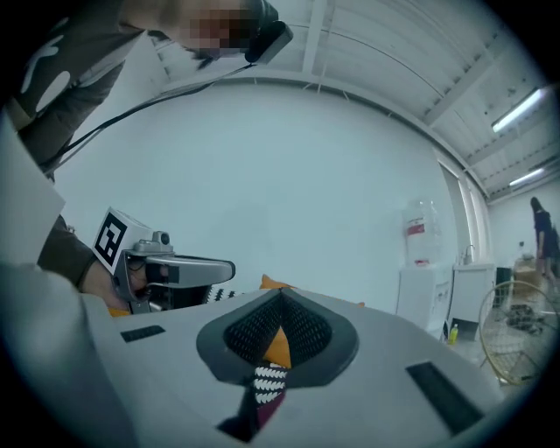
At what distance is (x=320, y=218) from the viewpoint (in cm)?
78.6

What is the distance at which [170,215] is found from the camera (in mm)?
713

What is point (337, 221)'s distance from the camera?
0.79 metres

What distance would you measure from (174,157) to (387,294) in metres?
1.85

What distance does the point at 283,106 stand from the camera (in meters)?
1.00

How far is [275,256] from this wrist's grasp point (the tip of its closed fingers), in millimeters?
621

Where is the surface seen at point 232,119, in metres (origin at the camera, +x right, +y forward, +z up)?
(-0.419, 0.927, 0.876)

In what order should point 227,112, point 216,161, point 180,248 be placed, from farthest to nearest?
point 227,112 > point 216,161 > point 180,248

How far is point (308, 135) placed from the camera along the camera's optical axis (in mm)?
931

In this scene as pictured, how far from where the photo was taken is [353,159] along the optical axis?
3.000ft

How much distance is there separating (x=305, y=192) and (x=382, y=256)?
0.68 meters

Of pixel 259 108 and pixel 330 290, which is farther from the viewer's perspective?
pixel 259 108

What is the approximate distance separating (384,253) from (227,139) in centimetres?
139.6

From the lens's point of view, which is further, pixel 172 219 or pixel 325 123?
pixel 325 123

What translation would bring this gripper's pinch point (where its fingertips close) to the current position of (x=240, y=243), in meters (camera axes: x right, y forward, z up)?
(-0.223, 0.608, -0.068)

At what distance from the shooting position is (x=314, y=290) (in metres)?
0.68

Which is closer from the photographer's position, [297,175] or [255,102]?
[297,175]

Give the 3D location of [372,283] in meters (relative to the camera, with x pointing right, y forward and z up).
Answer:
(0.581, 0.706, -0.391)

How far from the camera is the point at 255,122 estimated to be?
930 mm

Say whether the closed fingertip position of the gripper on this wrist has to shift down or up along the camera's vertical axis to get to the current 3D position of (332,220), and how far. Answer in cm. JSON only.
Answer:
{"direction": "up", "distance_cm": 5.9}

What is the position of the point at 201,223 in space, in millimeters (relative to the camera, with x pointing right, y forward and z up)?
(-475, 721, -9)

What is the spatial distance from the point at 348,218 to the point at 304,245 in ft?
1.14

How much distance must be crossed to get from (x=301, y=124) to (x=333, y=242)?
0.97m

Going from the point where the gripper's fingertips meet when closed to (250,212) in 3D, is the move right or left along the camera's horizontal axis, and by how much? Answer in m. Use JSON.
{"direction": "left", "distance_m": 0.172}

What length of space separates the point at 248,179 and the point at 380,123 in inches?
63.04

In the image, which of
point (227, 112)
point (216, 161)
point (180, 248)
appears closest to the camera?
point (180, 248)

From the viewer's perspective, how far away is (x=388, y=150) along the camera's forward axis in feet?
3.25
